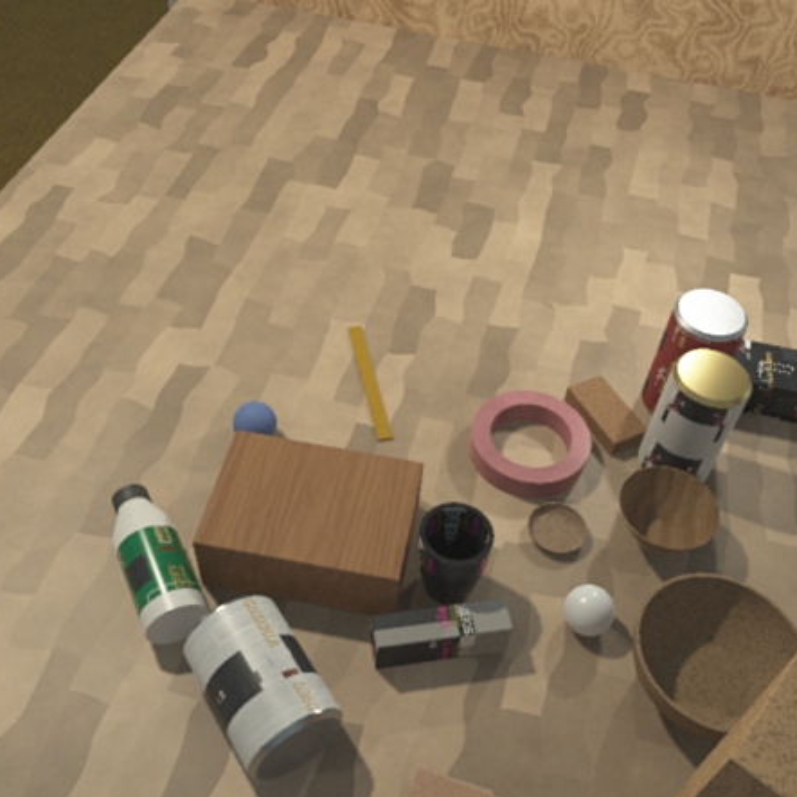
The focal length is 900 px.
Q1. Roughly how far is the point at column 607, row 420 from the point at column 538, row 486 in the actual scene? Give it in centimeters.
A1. 10.8cm.

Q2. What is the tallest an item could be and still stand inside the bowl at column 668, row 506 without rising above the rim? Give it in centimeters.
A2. 4.4cm.

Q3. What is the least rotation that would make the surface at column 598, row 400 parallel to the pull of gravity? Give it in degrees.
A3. 90 deg.

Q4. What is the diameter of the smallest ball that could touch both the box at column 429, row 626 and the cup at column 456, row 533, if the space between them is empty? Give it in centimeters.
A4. 1.3cm.

